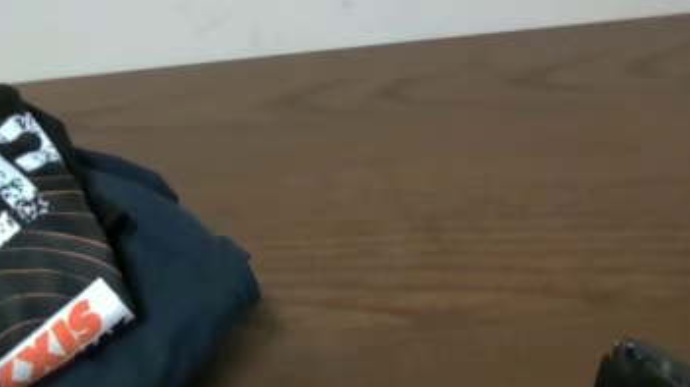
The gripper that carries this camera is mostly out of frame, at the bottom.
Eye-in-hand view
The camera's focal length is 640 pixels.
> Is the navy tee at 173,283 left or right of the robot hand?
Left
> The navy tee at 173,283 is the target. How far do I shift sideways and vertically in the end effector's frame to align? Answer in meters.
0.049 m to the left, 0.087 m down
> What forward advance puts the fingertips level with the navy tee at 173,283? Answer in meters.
0.134 m
